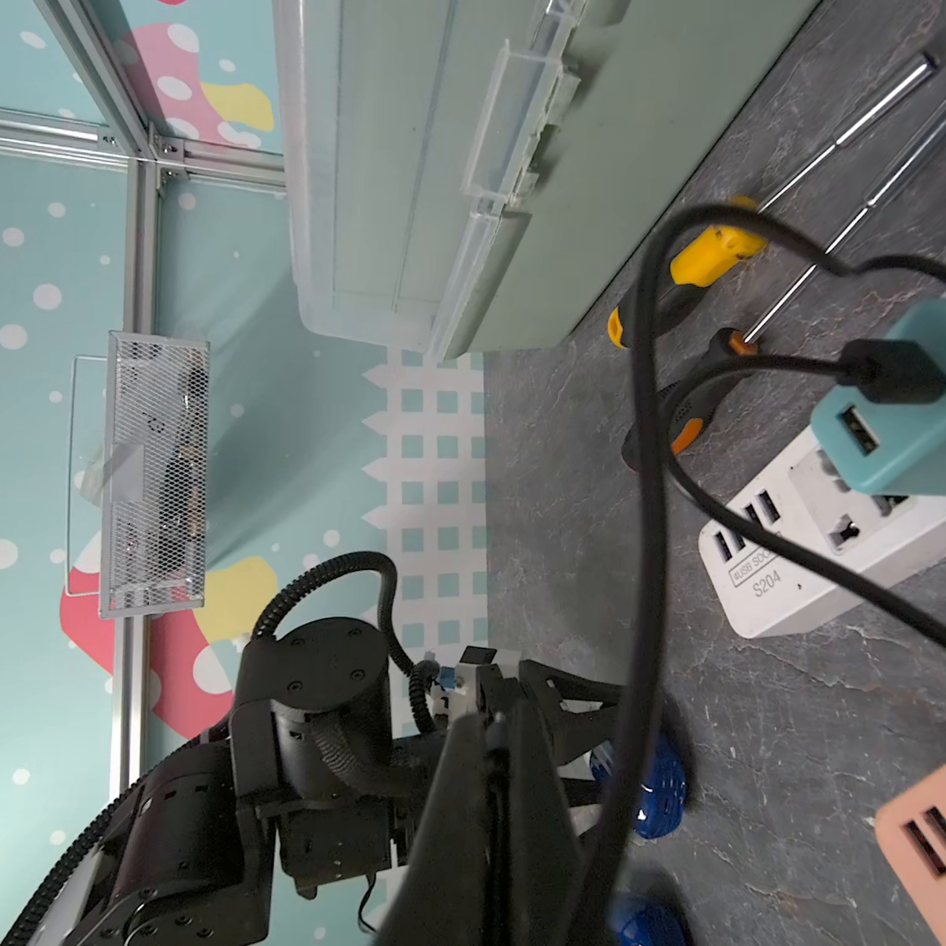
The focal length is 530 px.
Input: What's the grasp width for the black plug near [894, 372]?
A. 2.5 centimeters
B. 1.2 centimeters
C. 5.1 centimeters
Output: B.
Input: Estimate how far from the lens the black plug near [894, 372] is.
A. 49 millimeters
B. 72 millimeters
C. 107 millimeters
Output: C.
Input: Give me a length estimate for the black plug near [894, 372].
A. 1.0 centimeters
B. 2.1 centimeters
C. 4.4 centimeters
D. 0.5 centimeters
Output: B.
